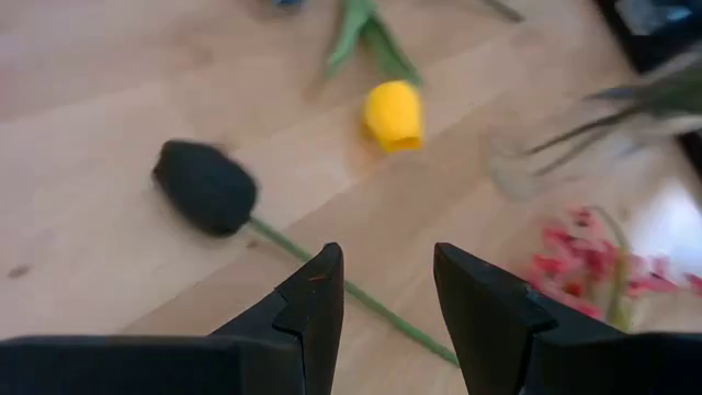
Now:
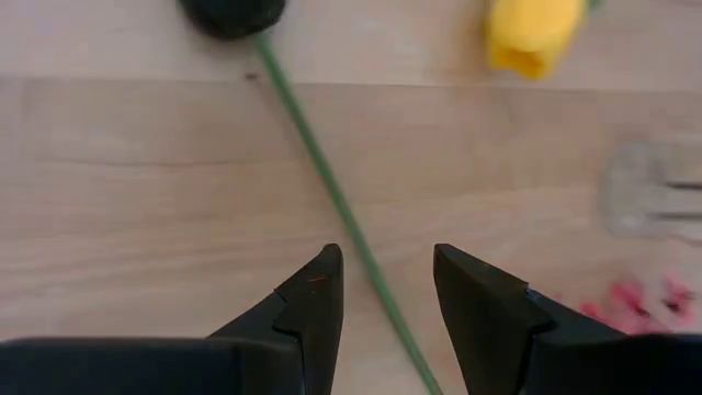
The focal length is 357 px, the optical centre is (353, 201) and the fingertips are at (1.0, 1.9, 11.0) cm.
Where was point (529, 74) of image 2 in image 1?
[411, 145]
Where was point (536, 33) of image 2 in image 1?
[401, 125]
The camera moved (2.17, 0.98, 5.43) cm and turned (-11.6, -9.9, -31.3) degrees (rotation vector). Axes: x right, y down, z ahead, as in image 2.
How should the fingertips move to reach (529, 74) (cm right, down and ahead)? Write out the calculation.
Same point in image 1: (411, 145)
Lens distortion: small
Corrected for the turn = (411, 145) rotated by (11.6, 9.9, 31.3) degrees = (522, 127)
Shift in y = 127 − 74 = 53 px
Pixels from centre = 127 − 201 = -74 px
Depth = (focal length × move down − pixels from centre × move ahead) / shift = (357 × 0.98 − (-74) × 5.43) / 53 = (349.86 − (-401.82)) / 53 = 751.68 / 53 = 14.2 cm
Right of the camera = (x − centre x) × depth / focal length = (529 − 353) × 14.2 / 357 = 7.0 cm
Down from the camera = (y − centre y) × depth / focal length = (74 − 201) × 14.2 / 357 = -5.1 cm
Offset = (right, down, depth) − fingertips = (7.0, -5.1, 14.2) − (1.0, 1.9, 11.0) = (6.0, -7.0, 3.2) cm
Would closing now pinch that exact spot? no
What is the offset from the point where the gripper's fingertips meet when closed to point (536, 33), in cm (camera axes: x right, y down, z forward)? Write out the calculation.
Same point in image 1: (401, 125)
Lens distortion: small
Corrected for the turn = (401, 125) rotated by (11.6, 9.9, 31.3) degrees = (525, 102)
Shift in y = 102 − 33 = 69 px
Pixels from centre = 102 − 201 = -99 px
Depth = (focal length × move down − pixels from centre × move ahead) / shift = (357 × 0.98 − (-99) × 5.43) / 69 = (349.86 − (-537.57)) / 69 = 887.43 / 69 = 12.9 cm
Right of the camera ≈ 6.7 cm
Down from the camera ≈ -6.2 cm
Offset = (right, down, depth) − fingertips = (6.7, -6.2, 12.9) − (1.0, 1.9, 11.0) = (5.7, -8.1, 1.9) cm
Would closing now pinch that exact spot? no
